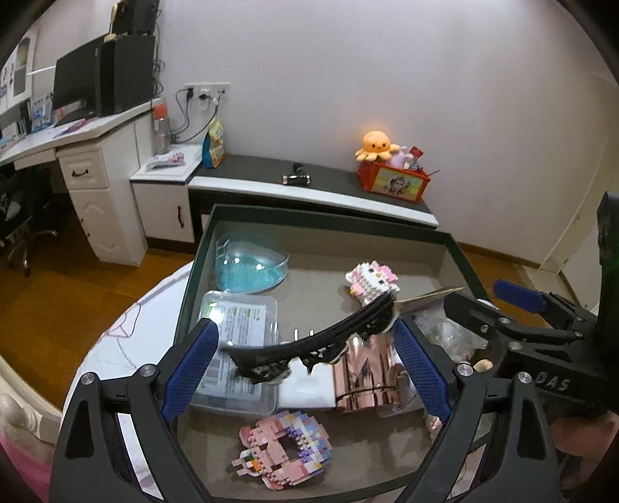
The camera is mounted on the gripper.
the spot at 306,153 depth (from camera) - 1187 mm
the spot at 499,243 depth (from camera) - 1644 mm
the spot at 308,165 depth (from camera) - 1203 mm
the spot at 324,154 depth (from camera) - 1196 mm
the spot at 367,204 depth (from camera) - 1015 mm
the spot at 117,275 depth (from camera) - 952 mm
